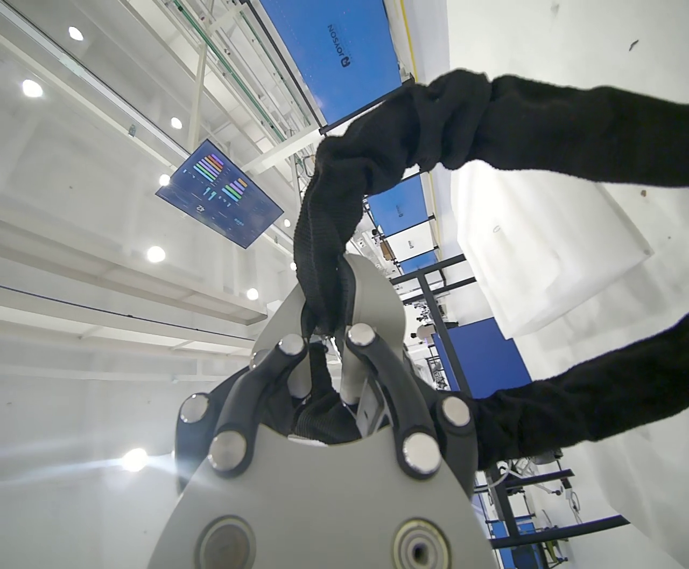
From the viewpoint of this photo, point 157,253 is 368.9 centimetres away.
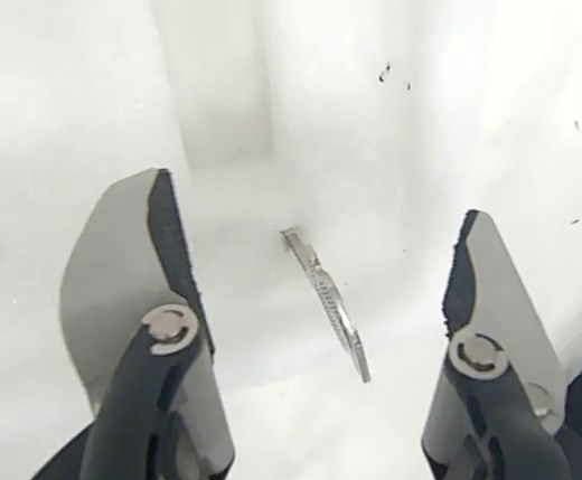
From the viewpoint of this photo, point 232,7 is 13.5 centimetres away.
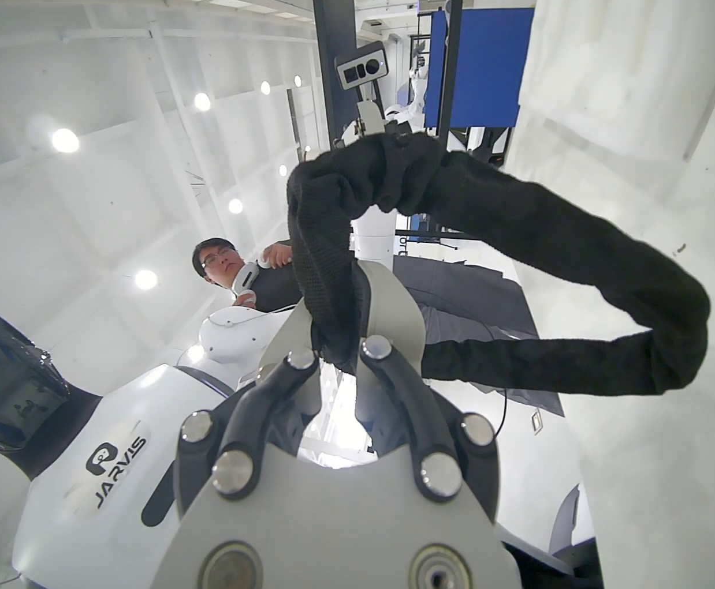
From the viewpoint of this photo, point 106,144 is 296.4 centimetres away.
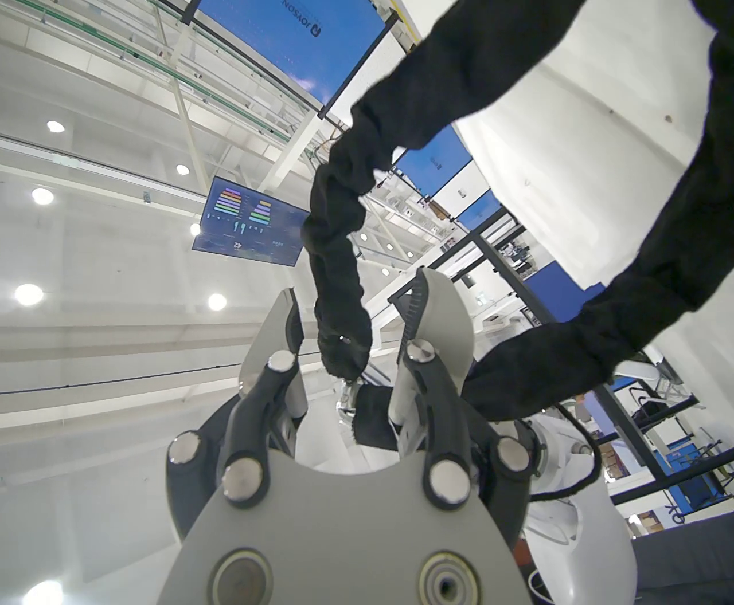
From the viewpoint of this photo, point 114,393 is 276.6 centimetres away.
